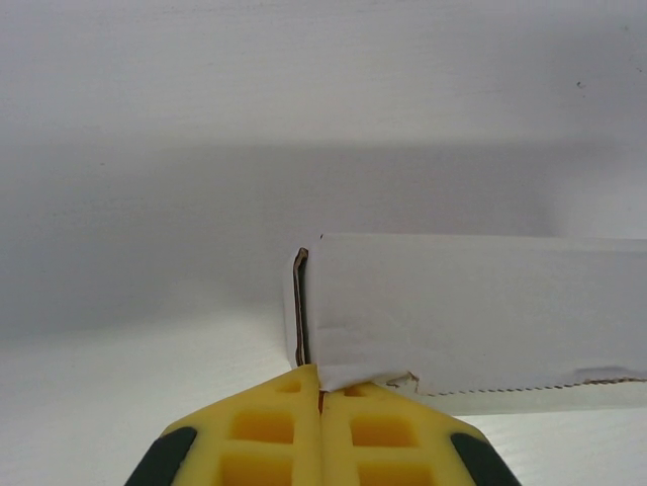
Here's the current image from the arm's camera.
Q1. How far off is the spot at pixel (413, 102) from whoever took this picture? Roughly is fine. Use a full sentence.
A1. The z-distance from the camera to the spot at pixel (413, 102) is 22 cm.

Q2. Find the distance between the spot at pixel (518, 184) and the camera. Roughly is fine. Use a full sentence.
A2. Judging by eye, the spot at pixel (518, 184) is 22 cm from the camera.

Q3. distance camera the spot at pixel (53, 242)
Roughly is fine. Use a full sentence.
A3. In this image, the depth of the spot at pixel (53, 242) is roughly 18 cm.

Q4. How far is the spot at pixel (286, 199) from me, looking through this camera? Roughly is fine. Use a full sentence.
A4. The spot at pixel (286, 199) is at a depth of 20 cm.

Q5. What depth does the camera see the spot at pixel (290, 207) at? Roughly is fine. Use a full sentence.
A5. In camera coordinates, the spot at pixel (290, 207) has a depth of 20 cm.

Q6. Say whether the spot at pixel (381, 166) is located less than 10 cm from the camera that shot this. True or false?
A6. false

